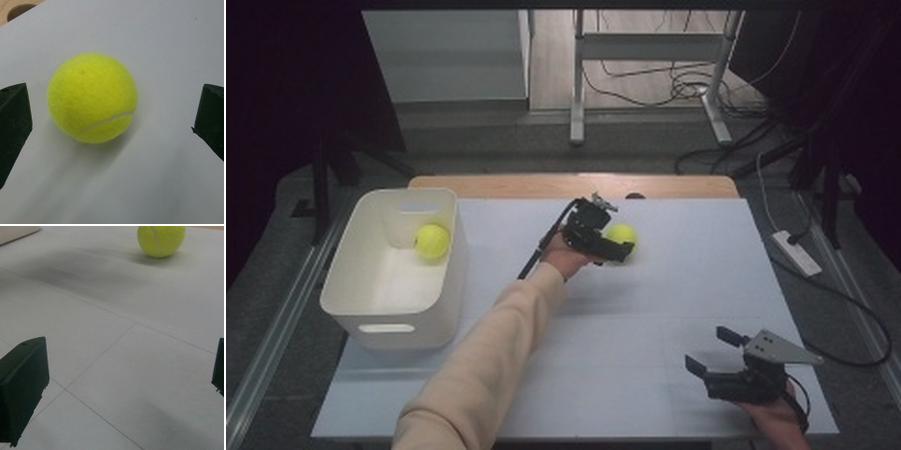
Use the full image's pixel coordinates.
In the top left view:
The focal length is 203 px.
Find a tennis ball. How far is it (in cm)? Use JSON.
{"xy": [91, 97], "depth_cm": 12.5}
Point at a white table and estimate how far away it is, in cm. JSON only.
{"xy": [202, 42], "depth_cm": 24.0}
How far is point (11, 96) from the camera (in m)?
0.085
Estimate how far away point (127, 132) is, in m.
0.179
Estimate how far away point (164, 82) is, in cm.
20.7
